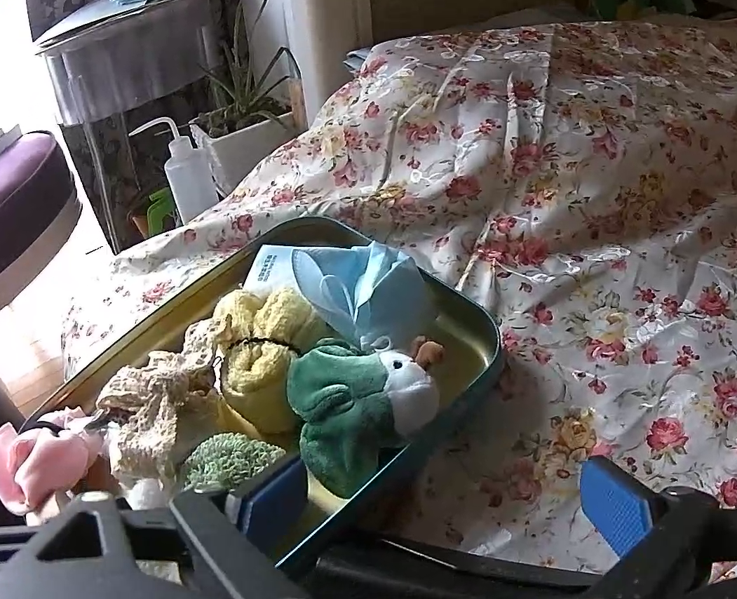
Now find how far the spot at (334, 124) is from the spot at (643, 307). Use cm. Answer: 29.5
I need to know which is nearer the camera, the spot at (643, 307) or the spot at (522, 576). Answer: spot at (522, 576)
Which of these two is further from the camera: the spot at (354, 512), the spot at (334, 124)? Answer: spot at (334, 124)
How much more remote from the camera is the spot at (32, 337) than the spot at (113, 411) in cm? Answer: 77.2
